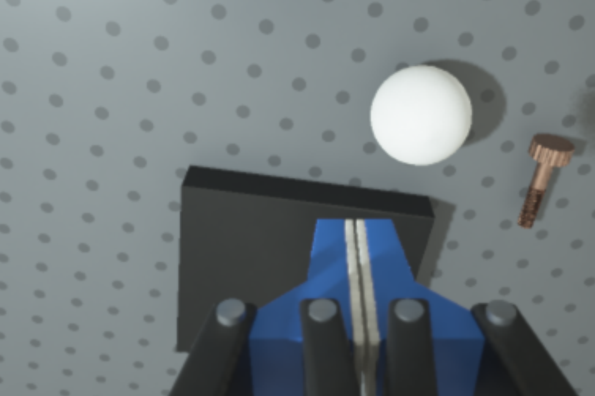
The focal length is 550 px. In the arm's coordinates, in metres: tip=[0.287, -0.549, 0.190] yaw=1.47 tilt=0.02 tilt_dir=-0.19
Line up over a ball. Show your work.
Ball: pixel (420, 115)
Going straight down, the gripper lands at: (336, 46)
Gap right in the image ≈ 0.033 m
Gap up in the image ≈ -0.016 m
Image right, in the arm's axes = (cos(yaw), sin(yaw)) = (cos(1.47), sin(1.47)) = (0.101, 0.995)
Image up, in the arm's axes = (-sin(yaw), cos(yaw)) = (-0.995, 0.101)
Move = gap right × image right + gap up × image up = 0.033 × (0.101, 0.995) + (-0.016) × (-0.995, 0.101) = (0.019, 0.031) m
Target = tip + move = (0.287, -0.549) + (0.019, 0.031) = (0.306, -0.518) m
Distance to move = √(0.019² + 0.031²) = 0.036 m
Lined up already (within 0.02 m)? 0.036 ≥ 0.02, so no
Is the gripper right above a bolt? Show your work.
Bolt: pixel (548, 156)
Going straight down, the gripper lands at: (336, 46)
Gap right in the image ≈ 0.097 m
Gap up in the image ≈ -0.046 m
Image right, in the arm's axes = (cos(yaw), sin(yaw)) = (cos(1.47), sin(1.47)) = (0.101, 0.995)
Image up, in the arm's axes = (-sin(yaw), cos(yaw)) = (-0.995, 0.101)
Move = gap right × image right + gap up × image up = 0.097 × (0.101, 0.995) + (-0.046) × (-0.995, 0.101) = (0.056, 0.092) m
Target = tip + move = (0.287, -0.549) + (0.056, 0.092) = (0.343, -0.457) m
Distance to move = √(0.056² + 0.092²) = 0.108 m
Lined up (within 0.02 m)? 0.108 ≥ 0.02, so no
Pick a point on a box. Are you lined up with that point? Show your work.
Box: pixel (270, 235)
Going straight down, the gripper lands at: (336, 46)
Gap right in the image ≈ -0.032 m
Gap up in the image ≈ -0.090 m
Image right, in the arm's axes = (cos(yaw), sin(yaw)) = (cos(1.47), sin(1.47)) = (0.101, 0.995)
Image up, in the arm's axes = (-sin(yaw), cos(yaw)) = (-0.995, 0.101)
Move = gap right × image right + gap up × image up = -0.032 × (0.101, 0.995) + (-0.090) × (-0.995, 0.101) = (0.086, -0.041) m
Target = tip + move = (0.287, -0.549) + (0.086, -0.041) = (0.373, -0.590) m
Distance to move = √(0.086² + (-0.041)²) = 0.095 m
Lined up (within 0.02 m)? 0.095 ≥ 0.02, so no
